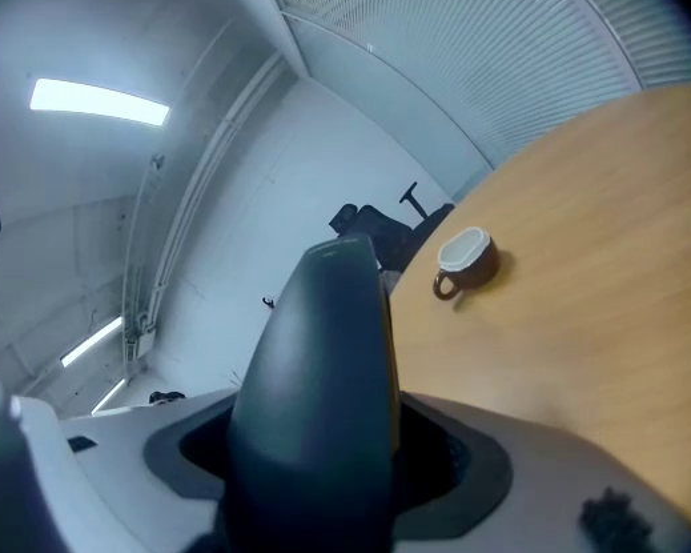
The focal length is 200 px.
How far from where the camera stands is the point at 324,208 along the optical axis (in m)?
2.562

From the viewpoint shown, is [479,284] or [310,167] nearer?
[479,284]

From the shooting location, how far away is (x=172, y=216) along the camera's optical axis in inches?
97.12

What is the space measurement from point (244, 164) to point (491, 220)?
304.3cm

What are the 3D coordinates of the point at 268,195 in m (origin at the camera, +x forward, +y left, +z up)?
(2.562, 1.049, 1.142)

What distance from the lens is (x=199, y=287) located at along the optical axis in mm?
3083

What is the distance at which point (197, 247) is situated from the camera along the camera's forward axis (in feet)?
9.338

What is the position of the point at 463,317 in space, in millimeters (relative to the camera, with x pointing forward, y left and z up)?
(304, -196, -65)

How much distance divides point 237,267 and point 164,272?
1.268m

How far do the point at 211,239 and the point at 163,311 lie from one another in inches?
92.98

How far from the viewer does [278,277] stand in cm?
293.4

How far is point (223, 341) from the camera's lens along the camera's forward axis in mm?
3417

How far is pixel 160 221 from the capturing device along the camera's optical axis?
96.18 inches

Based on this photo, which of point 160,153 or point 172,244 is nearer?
point 160,153

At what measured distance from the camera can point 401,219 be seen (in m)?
2.459

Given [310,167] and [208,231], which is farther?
[208,231]

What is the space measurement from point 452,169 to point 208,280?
3.782 meters

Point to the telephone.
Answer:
(322, 376)
